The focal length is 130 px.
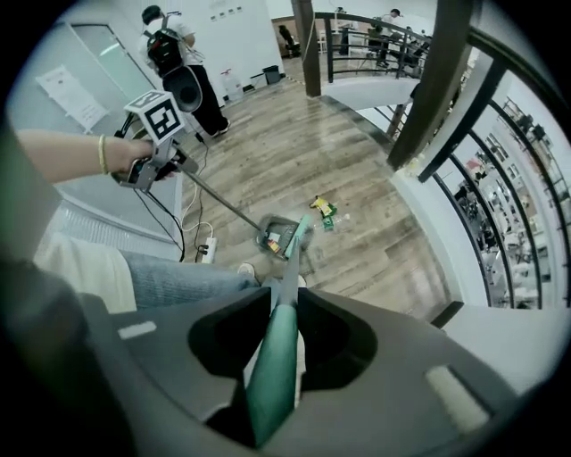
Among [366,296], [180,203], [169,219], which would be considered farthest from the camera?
[180,203]

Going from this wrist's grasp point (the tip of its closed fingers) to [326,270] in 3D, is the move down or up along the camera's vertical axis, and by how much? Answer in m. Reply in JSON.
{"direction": "down", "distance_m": 0.223}

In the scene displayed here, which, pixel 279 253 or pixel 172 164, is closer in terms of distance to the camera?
pixel 172 164

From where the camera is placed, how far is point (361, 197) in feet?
2.74

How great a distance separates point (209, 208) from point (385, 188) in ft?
4.62

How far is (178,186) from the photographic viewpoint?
4.107 ft

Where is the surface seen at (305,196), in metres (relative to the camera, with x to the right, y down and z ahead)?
(0.137, -0.188, 0.923)

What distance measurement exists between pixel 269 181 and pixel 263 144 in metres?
0.48

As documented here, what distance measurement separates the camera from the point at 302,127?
3.825 feet

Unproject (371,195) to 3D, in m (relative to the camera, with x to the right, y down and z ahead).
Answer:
(0.588, -0.198, 0.826)

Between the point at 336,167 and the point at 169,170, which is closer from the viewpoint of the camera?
the point at 169,170

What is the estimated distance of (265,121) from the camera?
4.344ft

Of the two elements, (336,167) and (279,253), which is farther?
(336,167)

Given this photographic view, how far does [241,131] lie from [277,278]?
5.224 ft

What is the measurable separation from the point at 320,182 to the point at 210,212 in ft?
3.05

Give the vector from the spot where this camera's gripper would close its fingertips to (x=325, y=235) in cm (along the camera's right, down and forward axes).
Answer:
(25.0, 1.7, 70.8)

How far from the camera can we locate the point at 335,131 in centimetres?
106.8

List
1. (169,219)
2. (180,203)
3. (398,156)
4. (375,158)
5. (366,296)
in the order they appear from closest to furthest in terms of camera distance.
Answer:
(366,296), (398,156), (375,158), (169,219), (180,203)

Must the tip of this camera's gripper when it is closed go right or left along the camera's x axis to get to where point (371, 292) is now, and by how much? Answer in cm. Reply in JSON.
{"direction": "right", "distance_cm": 49.9}

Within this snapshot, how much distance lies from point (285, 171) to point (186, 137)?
2.05m

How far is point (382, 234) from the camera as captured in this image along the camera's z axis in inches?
29.03

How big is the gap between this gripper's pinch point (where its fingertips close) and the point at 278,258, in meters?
0.74

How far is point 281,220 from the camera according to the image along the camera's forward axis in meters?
0.88

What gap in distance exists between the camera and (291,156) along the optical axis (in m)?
1.06

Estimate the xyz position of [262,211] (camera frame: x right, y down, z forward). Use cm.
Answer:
(-16.6, -9.2, 95.8)

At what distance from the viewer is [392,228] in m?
0.73

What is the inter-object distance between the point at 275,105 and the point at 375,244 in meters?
1.92
